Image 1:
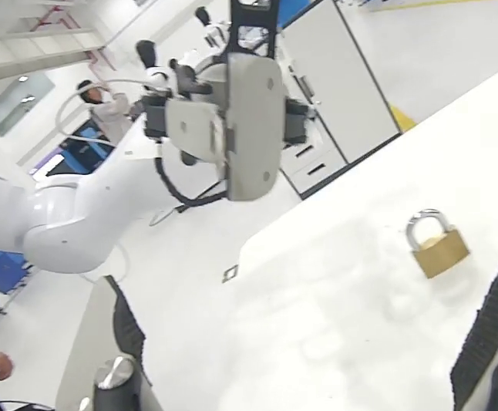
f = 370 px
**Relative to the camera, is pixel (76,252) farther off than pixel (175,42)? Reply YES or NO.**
NO

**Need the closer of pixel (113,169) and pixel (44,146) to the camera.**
pixel (113,169)

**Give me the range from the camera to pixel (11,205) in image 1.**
50.3 cm

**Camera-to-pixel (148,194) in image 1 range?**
50.1 cm

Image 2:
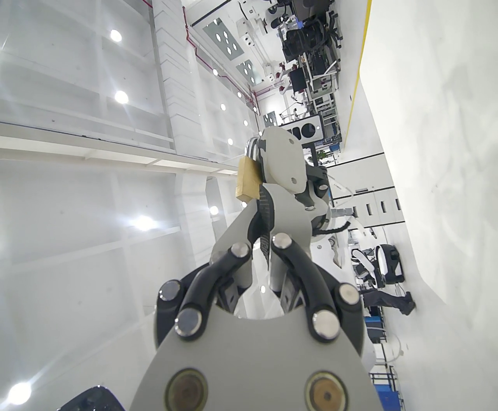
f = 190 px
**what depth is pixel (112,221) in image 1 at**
51.5 cm

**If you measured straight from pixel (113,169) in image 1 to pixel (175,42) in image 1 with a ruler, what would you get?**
668.1 cm

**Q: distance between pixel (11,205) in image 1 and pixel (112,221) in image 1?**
12.9 cm

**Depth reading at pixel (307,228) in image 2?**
11.5 cm

